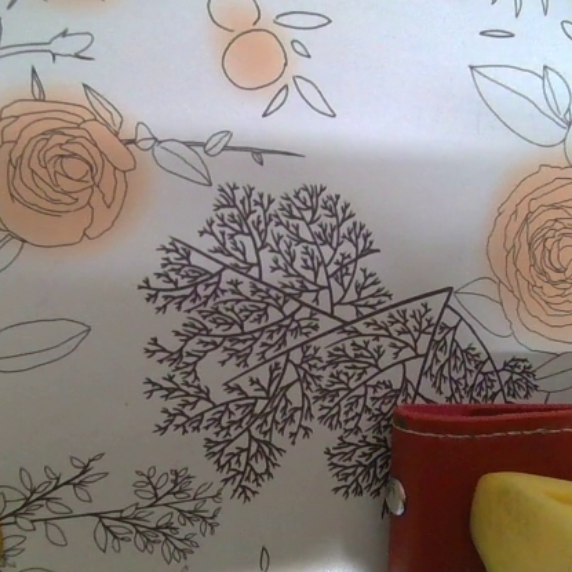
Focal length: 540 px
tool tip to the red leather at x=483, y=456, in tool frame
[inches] 1.6 in to the right, 0.2 in up and 0.2 in forward to get there.
